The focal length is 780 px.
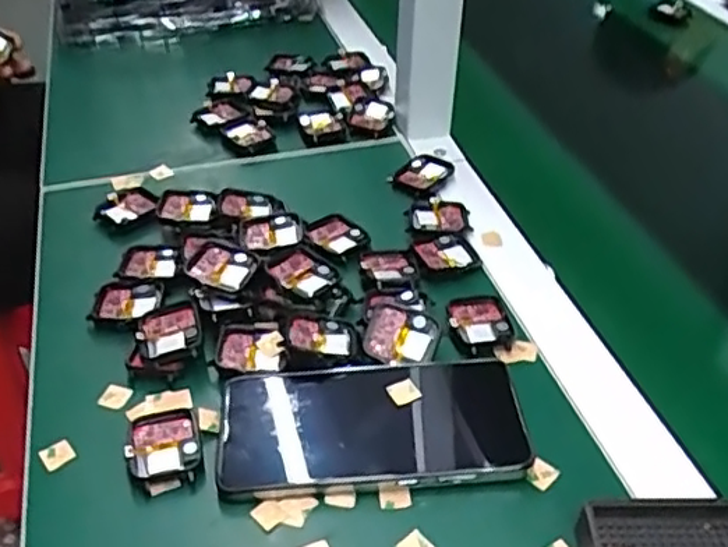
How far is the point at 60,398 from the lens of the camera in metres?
0.443

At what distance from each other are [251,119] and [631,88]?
123.3cm

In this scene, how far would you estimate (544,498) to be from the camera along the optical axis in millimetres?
399

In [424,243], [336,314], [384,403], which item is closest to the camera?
[384,403]

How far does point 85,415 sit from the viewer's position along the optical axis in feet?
1.441

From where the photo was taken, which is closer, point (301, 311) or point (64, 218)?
point (301, 311)

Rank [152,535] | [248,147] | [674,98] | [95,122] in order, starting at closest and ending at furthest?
[152,535], [248,147], [95,122], [674,98]

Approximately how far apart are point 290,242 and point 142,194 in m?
0.142

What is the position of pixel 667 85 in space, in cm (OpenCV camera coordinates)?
(62.7, -38.8, 160.7)

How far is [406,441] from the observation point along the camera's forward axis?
1.374 feet

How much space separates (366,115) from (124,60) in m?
0.284

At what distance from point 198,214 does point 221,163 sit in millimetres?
101

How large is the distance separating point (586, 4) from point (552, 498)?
1347 mm

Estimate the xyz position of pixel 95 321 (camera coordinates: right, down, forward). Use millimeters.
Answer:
(-170, 31, 493)

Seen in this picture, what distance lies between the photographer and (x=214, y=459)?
417 mm

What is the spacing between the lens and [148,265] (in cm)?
52.9

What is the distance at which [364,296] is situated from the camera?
1.663 ft

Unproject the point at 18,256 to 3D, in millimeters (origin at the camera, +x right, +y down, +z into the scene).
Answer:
(-415, -21, 935)

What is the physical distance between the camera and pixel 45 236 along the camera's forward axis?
555mm

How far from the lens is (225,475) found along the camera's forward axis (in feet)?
1.307

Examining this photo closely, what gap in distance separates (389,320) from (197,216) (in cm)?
17.7

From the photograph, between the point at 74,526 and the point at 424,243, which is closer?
the point at 74,526

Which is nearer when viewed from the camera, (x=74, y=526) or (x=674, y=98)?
(x=74, y=526)
